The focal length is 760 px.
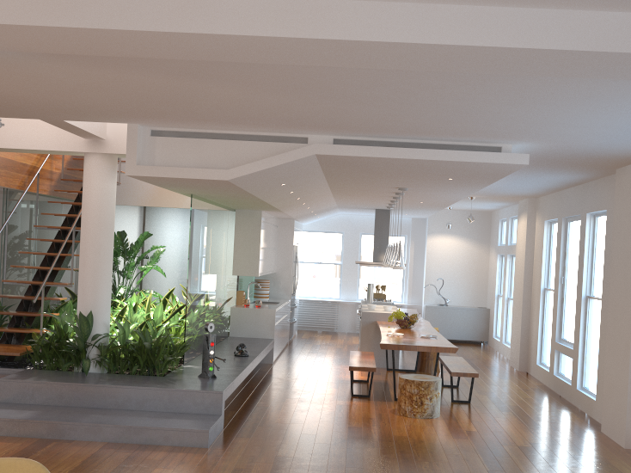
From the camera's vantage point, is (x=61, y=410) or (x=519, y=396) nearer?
(x=61, y=410)

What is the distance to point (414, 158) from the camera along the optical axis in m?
6.44

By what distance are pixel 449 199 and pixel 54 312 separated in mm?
5334

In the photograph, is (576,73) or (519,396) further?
(519,396)

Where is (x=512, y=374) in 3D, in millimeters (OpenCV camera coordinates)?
(2984, 2086, 11377)

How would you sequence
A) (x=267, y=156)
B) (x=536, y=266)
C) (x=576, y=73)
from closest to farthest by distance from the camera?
(x=576, y=73) → (x=267, y=156) → (x=536, y=266)

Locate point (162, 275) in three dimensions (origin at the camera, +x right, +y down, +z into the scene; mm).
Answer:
(-2408, 621, 12106)

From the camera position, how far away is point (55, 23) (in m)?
3.41

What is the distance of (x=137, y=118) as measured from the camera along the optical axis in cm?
627

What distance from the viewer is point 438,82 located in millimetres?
4379

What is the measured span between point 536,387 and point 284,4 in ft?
27.0

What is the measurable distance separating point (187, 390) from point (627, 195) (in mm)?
4612

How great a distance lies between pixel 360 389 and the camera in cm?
953

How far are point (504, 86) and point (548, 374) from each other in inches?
275

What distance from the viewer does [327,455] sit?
20.8ft

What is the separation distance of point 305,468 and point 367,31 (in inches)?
148

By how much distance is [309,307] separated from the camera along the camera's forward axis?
53.8 feet

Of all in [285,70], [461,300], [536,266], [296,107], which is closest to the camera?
[285,70]

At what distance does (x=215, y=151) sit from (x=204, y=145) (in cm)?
11

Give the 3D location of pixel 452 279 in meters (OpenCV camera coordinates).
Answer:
(2.84, 0.90, 15.70)

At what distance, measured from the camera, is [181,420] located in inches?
265

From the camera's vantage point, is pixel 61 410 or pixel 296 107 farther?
pixel 61 410

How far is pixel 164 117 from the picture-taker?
615 centimetres
